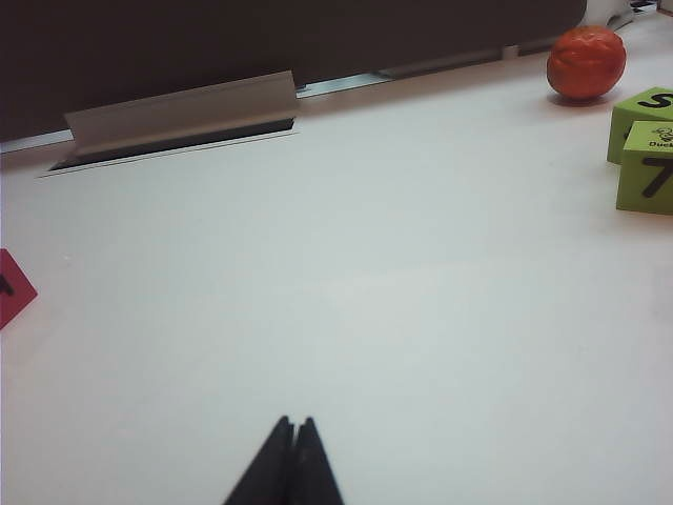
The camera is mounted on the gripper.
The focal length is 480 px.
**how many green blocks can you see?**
There are two green blocks.

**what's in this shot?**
A mostly empty white table with a red block at the left edge, green blocks and a round red-orange object at the right, and dark gripper tips at the bottom.

**Depth order question: does the fruit at [585, 61] come after the point at [475, 269] going away from the camera? Write 1 for yes and 0 for no.**
1

